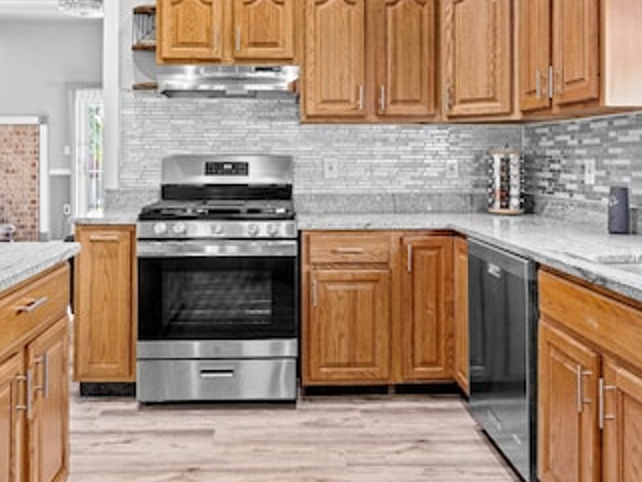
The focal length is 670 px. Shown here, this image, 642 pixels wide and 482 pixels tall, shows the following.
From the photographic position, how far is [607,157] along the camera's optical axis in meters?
3.02

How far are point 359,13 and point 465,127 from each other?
37.6 inches

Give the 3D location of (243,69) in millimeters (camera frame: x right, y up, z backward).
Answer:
(-412, 907, -3435)

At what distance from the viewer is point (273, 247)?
3244 mm

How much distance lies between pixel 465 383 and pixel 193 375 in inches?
51.3

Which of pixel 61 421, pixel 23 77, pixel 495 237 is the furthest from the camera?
pixel 23 77

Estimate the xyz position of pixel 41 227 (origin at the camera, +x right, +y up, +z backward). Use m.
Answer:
(-3.33, 0.18, -7.83)

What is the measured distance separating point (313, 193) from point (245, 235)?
2.56ft

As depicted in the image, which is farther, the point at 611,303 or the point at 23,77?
the point at 23,77

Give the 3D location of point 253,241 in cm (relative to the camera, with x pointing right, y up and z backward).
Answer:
(-33, 1, -324)

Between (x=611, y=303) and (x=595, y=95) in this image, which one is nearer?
(x=611, y=303)

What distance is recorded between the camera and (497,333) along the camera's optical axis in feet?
8.92

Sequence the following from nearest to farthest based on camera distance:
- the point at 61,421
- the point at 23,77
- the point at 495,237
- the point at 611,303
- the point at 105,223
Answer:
the point at 611,303 → the point at 61,421 → the point at 495,237 → the point at 105,223 → the point at 23,77

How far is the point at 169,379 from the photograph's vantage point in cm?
329

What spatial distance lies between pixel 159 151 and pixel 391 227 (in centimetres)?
146

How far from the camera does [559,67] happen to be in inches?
109

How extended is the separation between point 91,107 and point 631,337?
287 inches

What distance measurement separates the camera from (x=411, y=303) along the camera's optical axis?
3.36m

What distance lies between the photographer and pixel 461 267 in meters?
3.20

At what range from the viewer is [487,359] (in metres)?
2.86

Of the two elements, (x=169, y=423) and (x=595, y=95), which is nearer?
(x=595, y=95)

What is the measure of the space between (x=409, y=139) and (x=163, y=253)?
161 cm

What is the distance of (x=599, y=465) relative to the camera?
1927 mm
